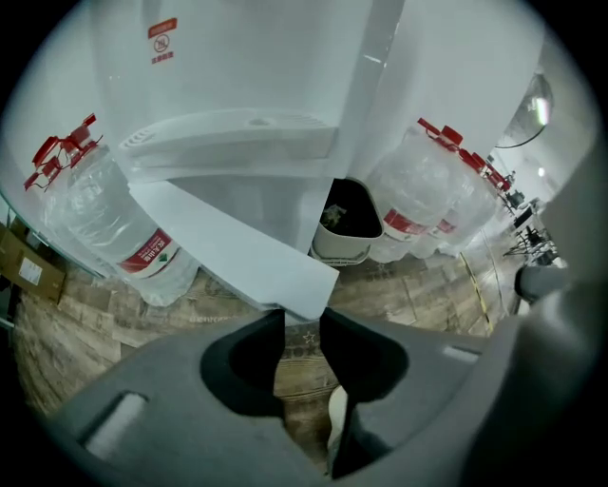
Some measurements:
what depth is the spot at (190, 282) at 0.397 m
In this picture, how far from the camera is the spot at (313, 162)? 0.136 m
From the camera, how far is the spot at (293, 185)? 0.207 m
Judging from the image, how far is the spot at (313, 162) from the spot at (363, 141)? 0.387 m
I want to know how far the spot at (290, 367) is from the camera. 0.333 m
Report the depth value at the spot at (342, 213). 0.456 m
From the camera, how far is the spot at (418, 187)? 0.280 m
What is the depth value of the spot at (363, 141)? 0.384 m
